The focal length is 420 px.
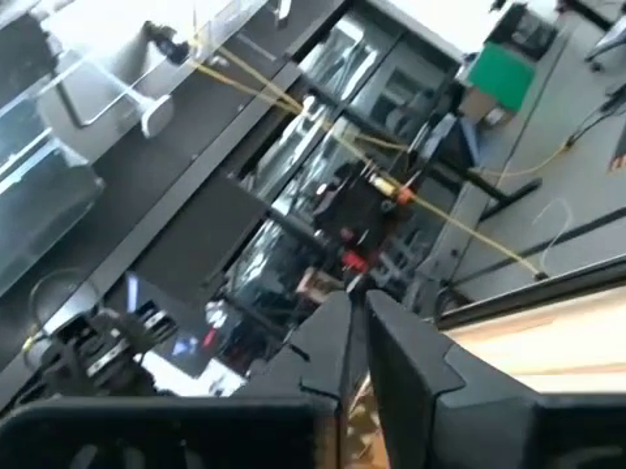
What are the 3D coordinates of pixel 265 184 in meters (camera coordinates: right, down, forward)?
(-0.475, -0.504, 4.275)

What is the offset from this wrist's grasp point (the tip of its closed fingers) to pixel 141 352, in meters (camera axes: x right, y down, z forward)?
(-0.216, 0.122, 0.398)

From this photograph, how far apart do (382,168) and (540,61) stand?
341.5 cm

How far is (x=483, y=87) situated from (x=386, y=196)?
9.334 feet

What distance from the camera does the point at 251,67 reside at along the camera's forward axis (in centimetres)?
456.9

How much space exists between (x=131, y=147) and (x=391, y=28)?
3377mm

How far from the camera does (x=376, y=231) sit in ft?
8.456

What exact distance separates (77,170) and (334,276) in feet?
7.885

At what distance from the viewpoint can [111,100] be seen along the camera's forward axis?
12.231ft

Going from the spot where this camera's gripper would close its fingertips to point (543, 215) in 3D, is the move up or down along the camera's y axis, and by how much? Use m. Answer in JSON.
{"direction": "up", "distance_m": 0.140}

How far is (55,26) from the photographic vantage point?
2994 mm

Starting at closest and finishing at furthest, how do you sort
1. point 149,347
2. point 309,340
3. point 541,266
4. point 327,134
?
point 309,340 → point 149,347 → point 541,266 → point 327,134

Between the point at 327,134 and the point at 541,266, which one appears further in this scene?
the point at 327,134

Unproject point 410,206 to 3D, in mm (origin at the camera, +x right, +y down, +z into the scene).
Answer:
(625, -180, 2720)

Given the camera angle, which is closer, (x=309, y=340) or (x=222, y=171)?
(x=309, y=340)

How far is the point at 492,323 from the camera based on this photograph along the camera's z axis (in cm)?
60.4

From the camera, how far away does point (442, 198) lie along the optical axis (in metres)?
4.583

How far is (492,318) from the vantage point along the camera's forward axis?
24.21 inches

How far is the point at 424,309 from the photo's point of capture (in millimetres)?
3472

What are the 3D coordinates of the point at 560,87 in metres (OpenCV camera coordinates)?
(2.259, -1.341, 3.813)

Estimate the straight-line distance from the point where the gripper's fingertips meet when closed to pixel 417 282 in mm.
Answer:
3611

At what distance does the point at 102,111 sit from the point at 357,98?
2640mm

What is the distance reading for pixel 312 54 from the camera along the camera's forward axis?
15.932 feet

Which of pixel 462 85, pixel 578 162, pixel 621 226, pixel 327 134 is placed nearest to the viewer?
pixel 621 226

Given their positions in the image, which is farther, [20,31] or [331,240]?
[20,31]

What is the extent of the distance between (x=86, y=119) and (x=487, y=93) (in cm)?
406.4

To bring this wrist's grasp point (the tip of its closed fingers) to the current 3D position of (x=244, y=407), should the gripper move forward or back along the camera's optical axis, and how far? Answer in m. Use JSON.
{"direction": "back", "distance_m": 0.074}
